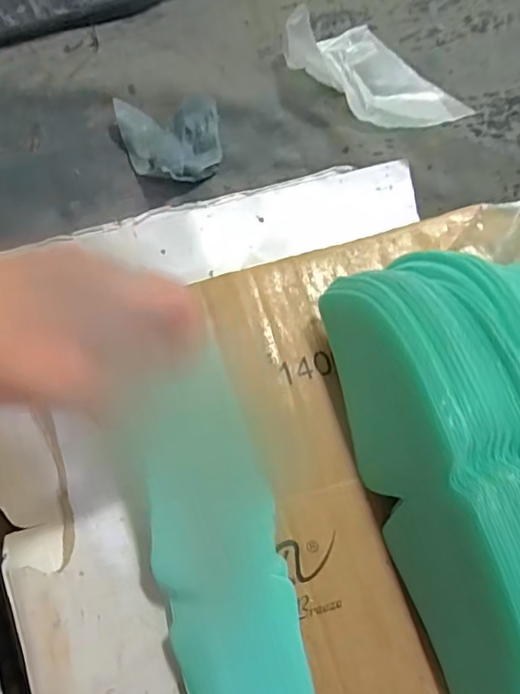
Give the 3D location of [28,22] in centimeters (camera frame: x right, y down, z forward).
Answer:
(-15.8, -21.1, 39.5)

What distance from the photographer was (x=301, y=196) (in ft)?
1.219

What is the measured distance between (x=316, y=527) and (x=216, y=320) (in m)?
0.135

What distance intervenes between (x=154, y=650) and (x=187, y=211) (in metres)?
0.266

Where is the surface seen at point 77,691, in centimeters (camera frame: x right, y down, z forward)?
(-9.6, 18.0, 24.4)

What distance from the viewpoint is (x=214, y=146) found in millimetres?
374

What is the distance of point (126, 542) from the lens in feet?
0.917

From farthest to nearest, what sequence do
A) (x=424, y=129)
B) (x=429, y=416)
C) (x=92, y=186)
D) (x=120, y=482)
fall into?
(x=424, y=129) → (x=92, y=186) → (x=120, y=482) → (x=429, y=416)

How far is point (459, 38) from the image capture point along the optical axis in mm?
432

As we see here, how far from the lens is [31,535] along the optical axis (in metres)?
0.271

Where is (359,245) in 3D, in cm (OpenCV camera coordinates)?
(5.9, -5.8, 35.6)

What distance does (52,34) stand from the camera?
0.392 metres

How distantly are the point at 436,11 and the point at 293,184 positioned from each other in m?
0.172

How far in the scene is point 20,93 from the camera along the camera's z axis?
14.75 inches

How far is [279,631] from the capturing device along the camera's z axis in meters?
0.261

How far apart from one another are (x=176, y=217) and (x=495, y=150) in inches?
8.42

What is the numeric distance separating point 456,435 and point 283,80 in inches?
10.65

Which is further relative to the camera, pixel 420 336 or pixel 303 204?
pixel 303 204

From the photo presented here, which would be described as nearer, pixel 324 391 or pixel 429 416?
pixel 429 416

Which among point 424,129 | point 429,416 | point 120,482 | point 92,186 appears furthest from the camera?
point 424,129

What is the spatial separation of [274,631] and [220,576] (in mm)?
41

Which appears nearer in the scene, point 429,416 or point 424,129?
point 429,416

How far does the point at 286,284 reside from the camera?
0.339 meters
